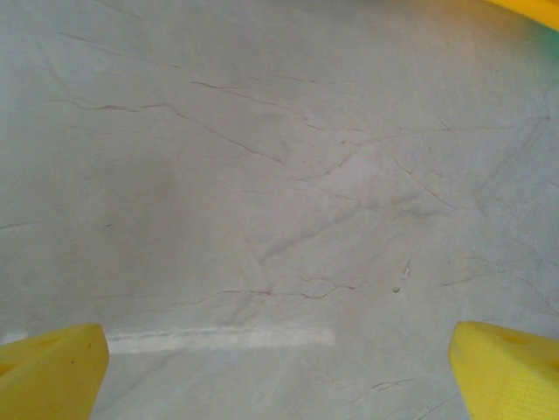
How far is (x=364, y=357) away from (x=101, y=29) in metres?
0.214

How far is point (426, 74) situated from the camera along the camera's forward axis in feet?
0.661

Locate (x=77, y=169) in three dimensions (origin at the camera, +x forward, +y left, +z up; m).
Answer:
(0.141, 0.082, 0.017)

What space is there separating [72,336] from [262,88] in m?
0.131

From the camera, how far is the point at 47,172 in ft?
0.450

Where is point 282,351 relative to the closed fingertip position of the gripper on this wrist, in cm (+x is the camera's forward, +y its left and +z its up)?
(9.0, -0.4, -4.0)

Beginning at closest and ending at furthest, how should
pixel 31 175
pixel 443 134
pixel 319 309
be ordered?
pixel 31 175
pixel 319 309
pixel 443 134

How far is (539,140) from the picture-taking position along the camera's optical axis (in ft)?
0.797

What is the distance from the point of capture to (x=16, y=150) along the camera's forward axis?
0.133m

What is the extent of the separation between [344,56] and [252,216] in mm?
98

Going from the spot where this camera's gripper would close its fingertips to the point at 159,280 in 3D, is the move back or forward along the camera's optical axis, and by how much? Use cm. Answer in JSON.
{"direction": "forward", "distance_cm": 6.4}

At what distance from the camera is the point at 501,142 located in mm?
229

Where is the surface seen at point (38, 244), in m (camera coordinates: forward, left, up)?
(0.138, 0.096, -0.014)

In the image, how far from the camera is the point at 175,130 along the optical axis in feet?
0.504

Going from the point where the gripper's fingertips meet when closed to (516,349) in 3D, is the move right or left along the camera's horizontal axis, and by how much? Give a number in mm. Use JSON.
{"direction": "right", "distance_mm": 51}

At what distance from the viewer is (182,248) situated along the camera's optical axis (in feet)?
0.523

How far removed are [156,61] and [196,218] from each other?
71mm

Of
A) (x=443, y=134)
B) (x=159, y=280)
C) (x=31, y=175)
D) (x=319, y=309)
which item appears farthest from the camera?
(x=443, y=134)

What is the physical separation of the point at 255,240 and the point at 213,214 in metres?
0.025

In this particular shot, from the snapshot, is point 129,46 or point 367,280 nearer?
point 129,46

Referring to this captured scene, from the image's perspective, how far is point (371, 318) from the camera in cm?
20.3

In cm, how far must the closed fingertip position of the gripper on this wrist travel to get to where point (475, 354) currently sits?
4.9

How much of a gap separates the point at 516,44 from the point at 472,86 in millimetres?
49

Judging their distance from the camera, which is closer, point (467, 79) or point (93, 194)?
point (93, 194)

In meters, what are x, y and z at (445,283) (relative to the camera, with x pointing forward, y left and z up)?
(0.222, -0.111, -0.047)

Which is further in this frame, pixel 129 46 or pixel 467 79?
pixel 467 79

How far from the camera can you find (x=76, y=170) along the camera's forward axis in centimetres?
14.1
